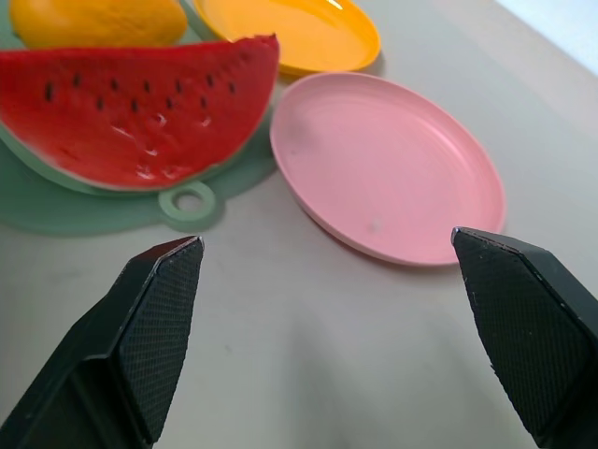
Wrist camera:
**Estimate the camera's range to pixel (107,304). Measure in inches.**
2.5 inches

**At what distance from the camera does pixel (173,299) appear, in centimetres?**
7.8 centimetres

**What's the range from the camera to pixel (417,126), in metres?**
0.343 metres

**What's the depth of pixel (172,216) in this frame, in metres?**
0.222 metres

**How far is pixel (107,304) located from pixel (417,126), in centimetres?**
33.2 centimetres

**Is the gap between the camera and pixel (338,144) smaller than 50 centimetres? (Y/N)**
Y

